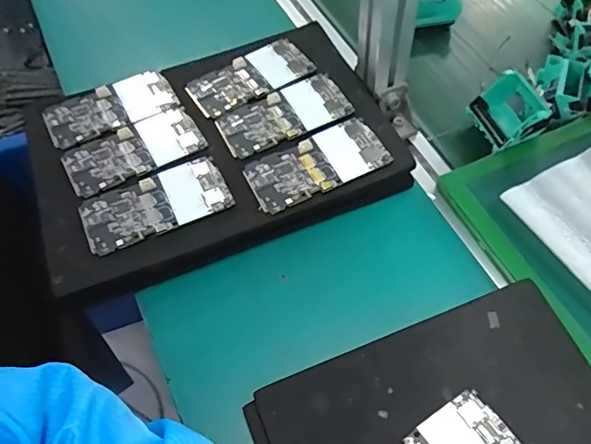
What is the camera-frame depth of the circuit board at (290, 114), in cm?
48.1
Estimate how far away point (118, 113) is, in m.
0.477
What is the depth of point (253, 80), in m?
0.505
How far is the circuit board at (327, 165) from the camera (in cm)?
44.7
